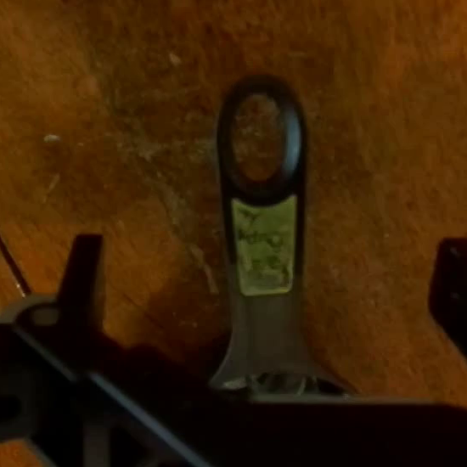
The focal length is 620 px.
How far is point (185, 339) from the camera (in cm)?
21.2
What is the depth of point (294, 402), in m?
0.097
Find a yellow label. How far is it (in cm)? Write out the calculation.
Pixel: (263, 222)
Edge pixels: (263, 206), (268, 294)
Span in the image = sqrt((268 - 263)^2 + (294 - 206)^2) = 88 px
Physical span: about 2.4 cm
Distance from the camera = focal length * physical span / span in the image = 620 * 2.4 / 88 = 16.9 cm
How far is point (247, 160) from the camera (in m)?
0.195
